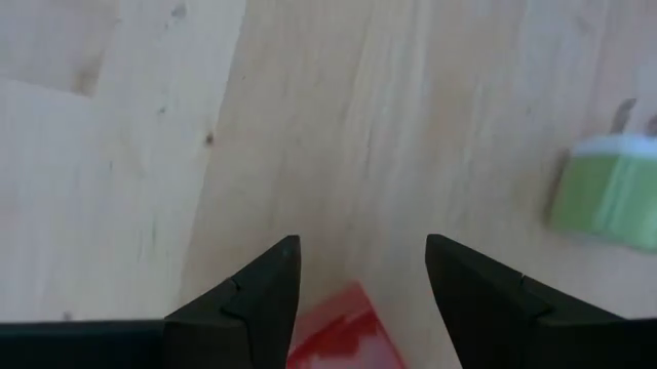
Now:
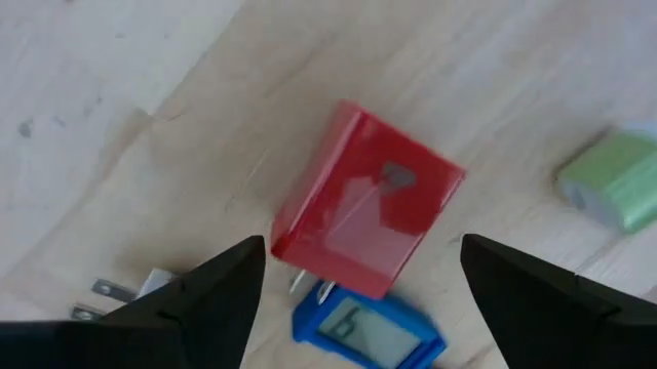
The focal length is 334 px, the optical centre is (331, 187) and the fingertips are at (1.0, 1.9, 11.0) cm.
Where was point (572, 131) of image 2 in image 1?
[534, 164]
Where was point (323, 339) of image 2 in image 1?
out of view
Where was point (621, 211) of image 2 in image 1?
[628, 239]
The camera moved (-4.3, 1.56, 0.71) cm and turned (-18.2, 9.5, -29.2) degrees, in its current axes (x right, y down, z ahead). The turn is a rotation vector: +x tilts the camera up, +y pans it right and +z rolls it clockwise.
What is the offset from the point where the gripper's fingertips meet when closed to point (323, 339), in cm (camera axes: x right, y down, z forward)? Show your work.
Same point in image 1: out of view, so can't triangulate
Depth by eye ~ 14.2 cm
Right of the camera = (x - centre x) * depth / focal length = (323 - 331) * 14.2 / 334 = -0.3 cm
Down from the camera = (y - centre y) * depth / focal length = (339 - 187) * 14.2 / 334 = 6.5 cm
Offset = (right, down, depth) - fingertips = (-0.3, 6.5, 14.2) - (1.0, 1.9, 11.0) = (-1.3, 4.6, 3.2) cm
Between the fingers? no
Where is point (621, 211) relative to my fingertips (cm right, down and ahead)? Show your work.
Same point in image 1: (628, 239)
Lens distortion: small
Corrected for the turn = (628, 239) rotated by (18.2, -9.5, 29.2) degrees = (503, 241)
Shift in x = 503 - 621 = -118 px
Pixels from centre = 503 - 331 = 172 px
Depth = (focal length * move right - pixels from centre * move ahead) / shift = (334 * (-4.3) - 172 * 0.71) / (-118) = (-1436.2 - 122.12) / (-118) = -1558.32 / (-118) = 13.2 cm
Right of the camera ~ 11.7 cm
Down from the camera ~ 1.0 cm
Offset = (right, down, depth) - fingertips = (11.7, 1.0, 13.2) - (1.0, 1.9, 11.0) = (10.7, -0.9, 2.2) cm
Between the fingers? no
